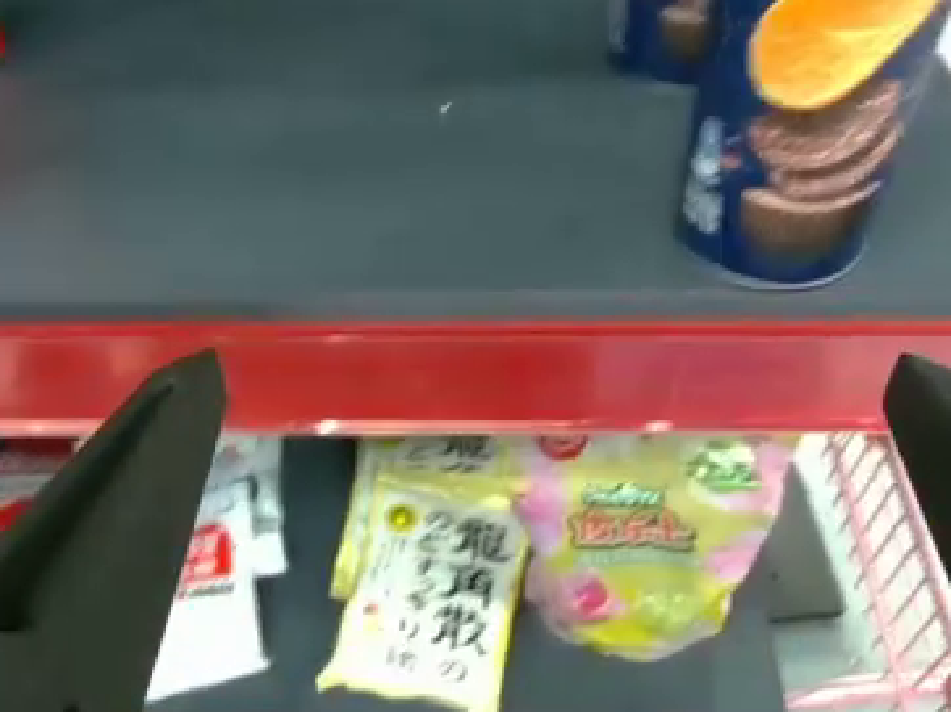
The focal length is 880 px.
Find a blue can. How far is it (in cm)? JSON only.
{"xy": [836, 1], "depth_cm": 21.7}
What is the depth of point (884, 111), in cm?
24.2
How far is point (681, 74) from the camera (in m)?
0.363
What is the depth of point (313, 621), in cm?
67.5
